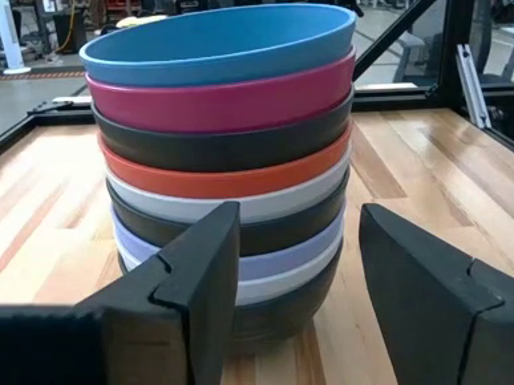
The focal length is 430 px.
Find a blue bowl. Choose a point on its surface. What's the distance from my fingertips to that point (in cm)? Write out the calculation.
Where the fingertips would meet: at (308, 224), depth ≈ 11.0 cm
Blue bowl: at (190, 48), depth ≈ 29.8 cm
Forward = object depth - fingertip depth = 29.8 - 11.0 = 18.8 cm
Right of the fingertips ≈ -6.4 cm
Down from the fingertips ≈ -8.9 cm
Total distance = √(forward² + right² + down²) = √(18.8² + (-6.4)² + (-8.9)²) = 21.8 cm
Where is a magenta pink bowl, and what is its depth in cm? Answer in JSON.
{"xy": [272, 101], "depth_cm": 18.3}
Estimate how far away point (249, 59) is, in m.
0.174
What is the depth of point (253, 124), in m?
0.185
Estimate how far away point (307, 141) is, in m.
0.198
